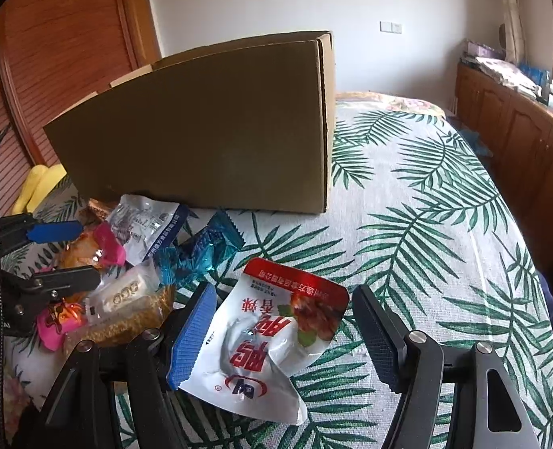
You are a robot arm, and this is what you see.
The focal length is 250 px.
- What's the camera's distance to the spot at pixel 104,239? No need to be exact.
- ~15 cm
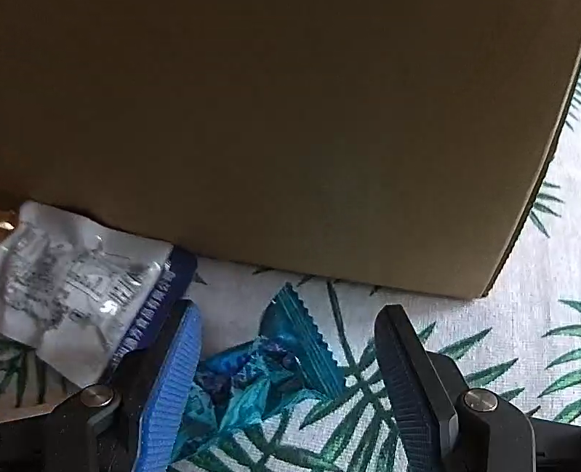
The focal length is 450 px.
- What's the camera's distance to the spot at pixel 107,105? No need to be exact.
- ~12 cm
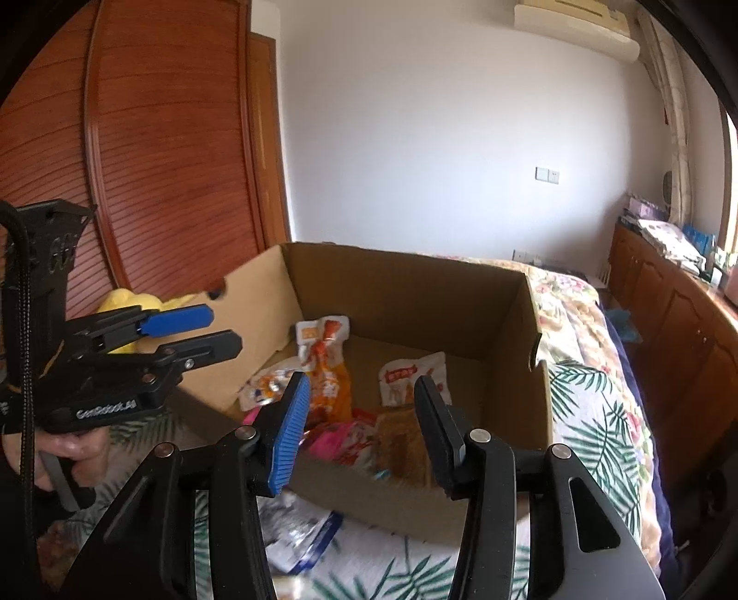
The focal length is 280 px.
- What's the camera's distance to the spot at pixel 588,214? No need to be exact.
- ~138 cm
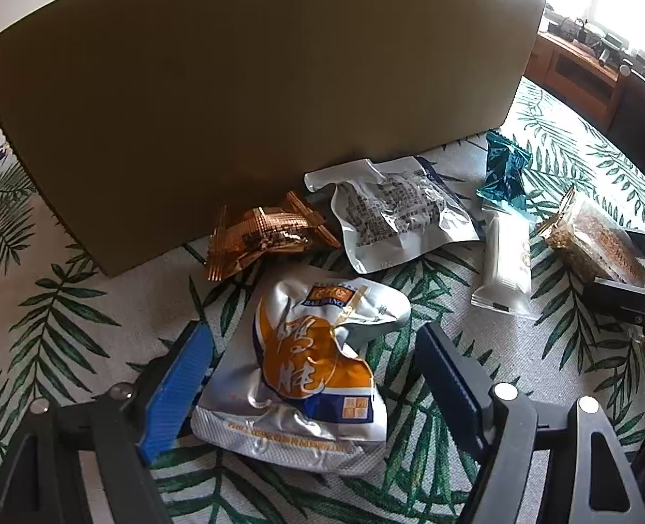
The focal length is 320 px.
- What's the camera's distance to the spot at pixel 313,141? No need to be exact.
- ~13 cm
